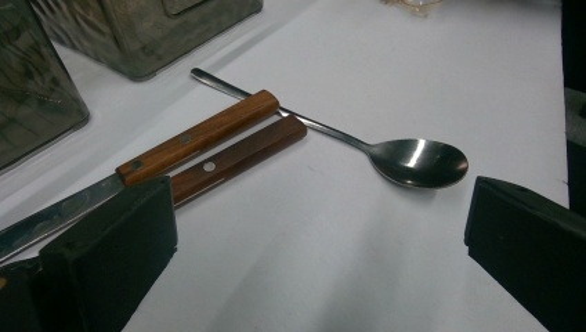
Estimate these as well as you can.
farther of the steel spoon @ (416, 162) and the surface at (391, 54): The surface at (391, 54).
closer: the surface at (230, 136) or the surface at (346, 241): The surface at (346, 241).
the surface at (167, 252) distance from lens: 3.2 inches.
closest to lens, the surface at (463, 163) or the surface at (285, 109): The surface at (463, 163).
depth of the surface at (20, 157): 6.1 inches.
dist the steel spoon @ (416, 162) to the surface at (346, 241): 2.4 inches.
